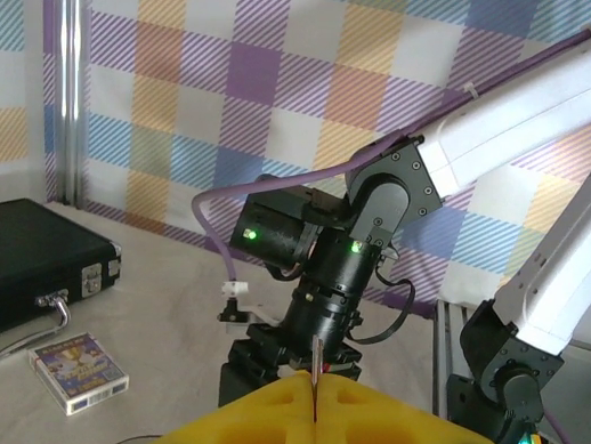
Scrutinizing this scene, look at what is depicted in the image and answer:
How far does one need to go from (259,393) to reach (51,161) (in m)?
0.921

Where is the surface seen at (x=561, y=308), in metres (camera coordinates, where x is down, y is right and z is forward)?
(0.076, 0.232, 0.378)

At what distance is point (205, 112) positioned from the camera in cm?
79.5

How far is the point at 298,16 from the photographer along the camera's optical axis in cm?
70.3

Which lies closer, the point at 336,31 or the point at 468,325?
the point at 468,325

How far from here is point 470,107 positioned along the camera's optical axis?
0.329m

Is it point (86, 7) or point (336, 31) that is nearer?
point (336, 31)

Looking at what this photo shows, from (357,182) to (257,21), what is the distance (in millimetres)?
488

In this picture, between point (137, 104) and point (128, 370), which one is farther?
point (137, 104)

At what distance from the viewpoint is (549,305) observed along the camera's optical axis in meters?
0.380

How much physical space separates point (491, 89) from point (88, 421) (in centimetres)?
44.3

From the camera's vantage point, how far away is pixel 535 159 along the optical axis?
0.664 meters

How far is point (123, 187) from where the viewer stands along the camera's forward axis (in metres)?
0.890

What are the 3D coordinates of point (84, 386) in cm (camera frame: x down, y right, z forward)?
(15.5, -19.8, 42.2)

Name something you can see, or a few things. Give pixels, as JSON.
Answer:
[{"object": "thin metal strip", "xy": [315, 365]}]

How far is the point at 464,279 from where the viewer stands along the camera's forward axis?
746mm

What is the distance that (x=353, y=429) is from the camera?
0.230 ft

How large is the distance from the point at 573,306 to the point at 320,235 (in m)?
0.230
